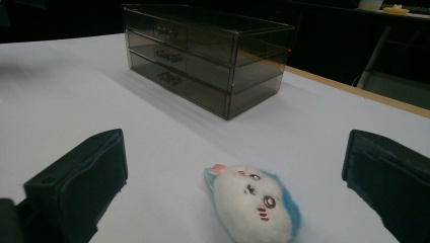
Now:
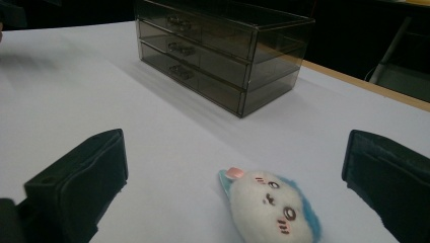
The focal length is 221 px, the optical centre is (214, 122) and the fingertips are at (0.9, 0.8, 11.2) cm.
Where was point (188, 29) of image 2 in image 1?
[175, 37]
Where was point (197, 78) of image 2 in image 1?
[184, 84]
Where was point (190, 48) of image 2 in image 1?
[176, 55]
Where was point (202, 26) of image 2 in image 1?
[187, 34]
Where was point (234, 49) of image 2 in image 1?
[218, 54]
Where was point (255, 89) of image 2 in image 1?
[239, 92]
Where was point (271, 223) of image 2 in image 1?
[251, 210]
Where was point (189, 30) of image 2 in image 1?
[175, 38]
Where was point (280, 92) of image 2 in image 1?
[265, 96]
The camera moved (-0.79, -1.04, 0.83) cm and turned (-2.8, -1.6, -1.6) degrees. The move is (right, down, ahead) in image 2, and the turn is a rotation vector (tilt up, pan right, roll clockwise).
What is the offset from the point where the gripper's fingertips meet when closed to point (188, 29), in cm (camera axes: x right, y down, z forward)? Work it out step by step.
Match in image 1: (175, 37)
Lens distortion: small
Without the rotation = (175, 37) rotated by (2.8, 1.6, 1.6) degrees = (183, 24)
Parallax in x = 183 - 188 = -5 px, too small to triangulate
Estimated depth ≈ 27.6 cm
Right of the camera = (x - centre x) * depth / focal length = (188 - 214) * 27.6 / 221 = -3.2 cm
Down from the camera = (y - centre y) * depth / focal length = (29 - 122) * 27.6 / 221 = -11.6 cm
Offset = (right, down, depth) - fingertips = (-3.2, -11.6, 27.6) - (0.9, 0.8, 11.2) = (-4.1, -12.4, 16.4) cm
Is that point where the fingertips would close? no
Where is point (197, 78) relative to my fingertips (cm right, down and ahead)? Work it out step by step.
Match in image 1: (184, 84)
Lens distortion: small
Without the rotation = (184, 84) rotated by (2.8, 1.6, 1.6) degrees = (191, 72)
Parallax in x = 191 - 197 = -6 px, too small to triangulate
Estimated depth ≈ 29.6 cm
Right of the camera = (x - centre x) * depth / focal length = (197 - 214) * 29.6 / 221 = -2.3 cm
Down from the camera = (y - centre y) * depth / focal length = (78 - 122) * 29.6 / 221 = -5.9 cm
Offset = (right, down, depth) - fingertips = (-2.3, -5.9, 29.6) - (0.9, 0.8, 11.2) = (-3.2, -6.7, 18.4) cm
Is that point where the fingertips would close? no
